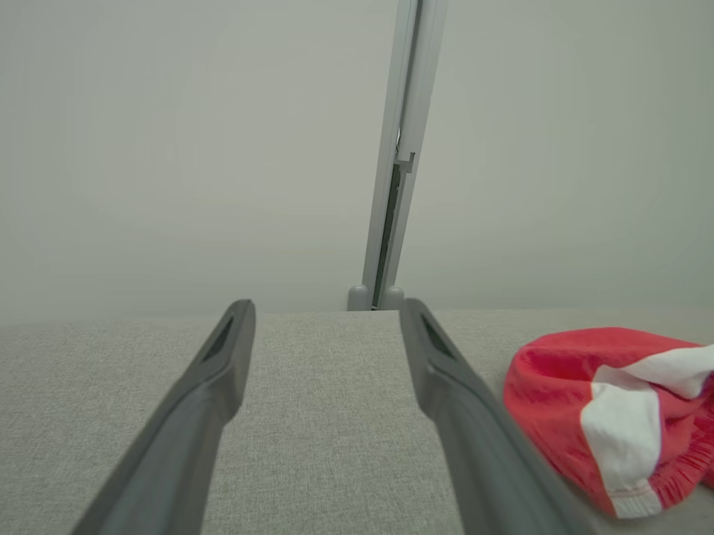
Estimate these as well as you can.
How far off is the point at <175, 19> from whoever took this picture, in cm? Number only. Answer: 50.6
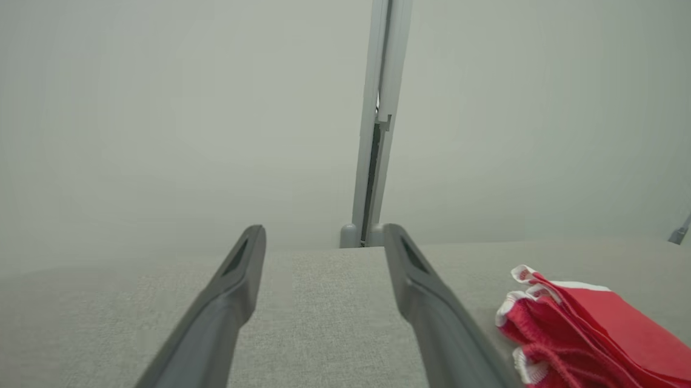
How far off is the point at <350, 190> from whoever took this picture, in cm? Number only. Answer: 71.1
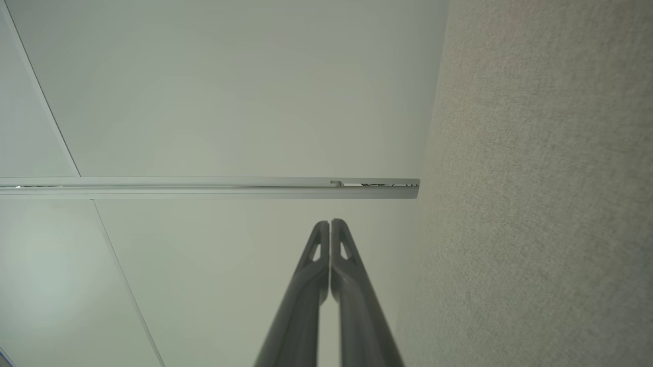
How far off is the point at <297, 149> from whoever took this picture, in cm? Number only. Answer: 70.0
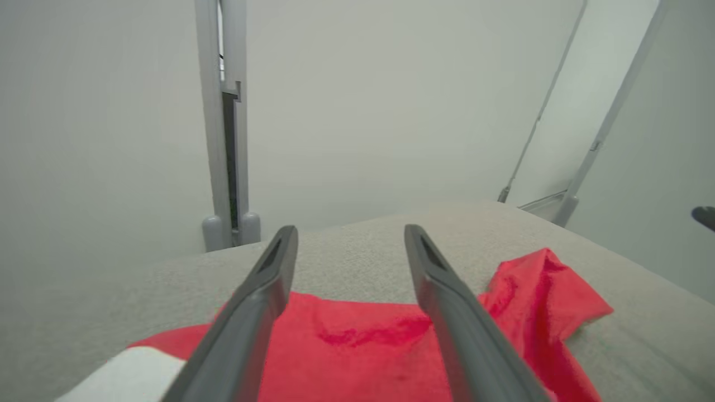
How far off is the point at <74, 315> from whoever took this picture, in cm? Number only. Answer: 19.5
